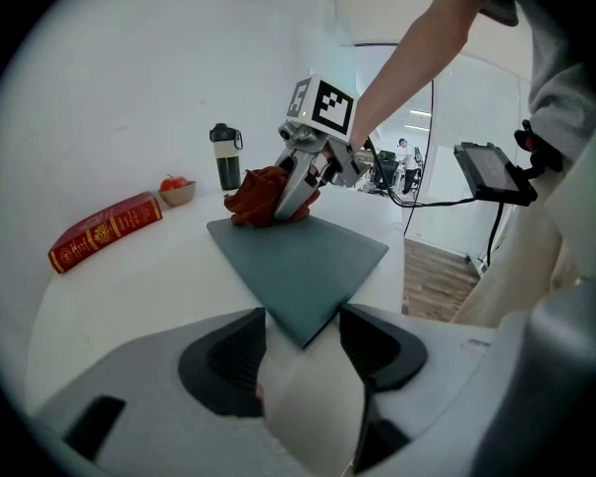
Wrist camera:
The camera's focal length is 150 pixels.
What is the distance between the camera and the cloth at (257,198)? about 19.3 cm
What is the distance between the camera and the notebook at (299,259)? about 16.0 cm
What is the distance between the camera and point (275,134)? about 65.4 cm
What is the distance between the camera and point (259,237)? about 19.5 cm
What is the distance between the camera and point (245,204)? about 19.2 cm
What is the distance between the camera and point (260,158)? about 63.9 cm
